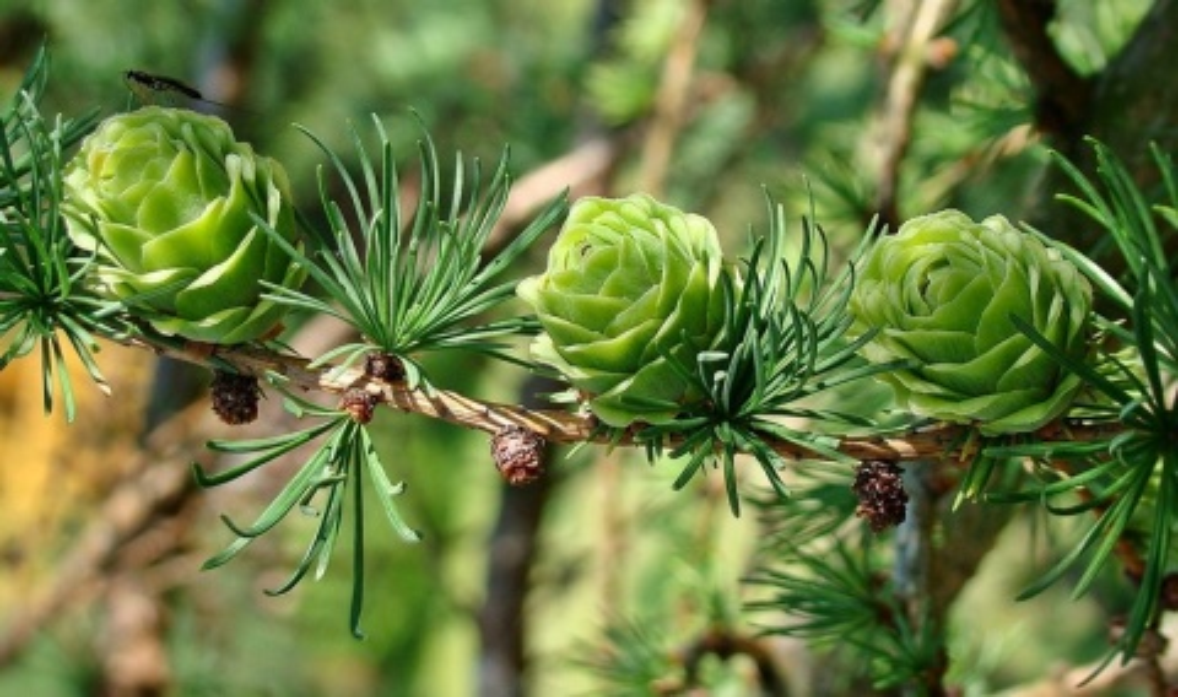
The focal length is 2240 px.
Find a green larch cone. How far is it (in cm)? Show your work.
Position in the image: (973, 322)
Edges: (874, 249), (1073, 393)
Size in the image = √((1073 - 874)² + (393 - 249)²) = 246 px
Actual size ≈ 2.6 cm
Depth = focal length × actual size / size in the image = 2240 × 2.6 / 246 = 23.7 cm
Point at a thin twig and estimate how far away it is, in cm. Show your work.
Position in the image: (555, 420)
Edges: (136, 347), (1108, 435)
Size in the image = √((1108 - 136)² + (435 - 347)²) = 976 px
Actual size ≈ 10.7 cm
Depth = focal length × actual size / size in the image = 2240 × 10.7 / 976 = 24.6 cm
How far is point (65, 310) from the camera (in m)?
0.248
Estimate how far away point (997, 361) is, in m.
0.232
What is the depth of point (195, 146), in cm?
24.6
